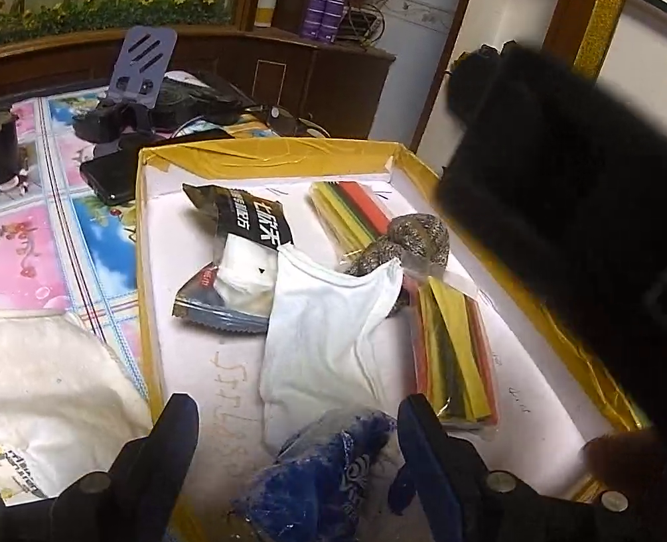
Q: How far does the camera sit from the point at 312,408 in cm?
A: Around 17 cm.
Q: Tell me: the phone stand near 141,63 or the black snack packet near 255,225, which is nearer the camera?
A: The black snack packet.
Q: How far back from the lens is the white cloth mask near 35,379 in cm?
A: Around 14 cm.
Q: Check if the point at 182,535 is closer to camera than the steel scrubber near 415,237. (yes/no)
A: Yes.
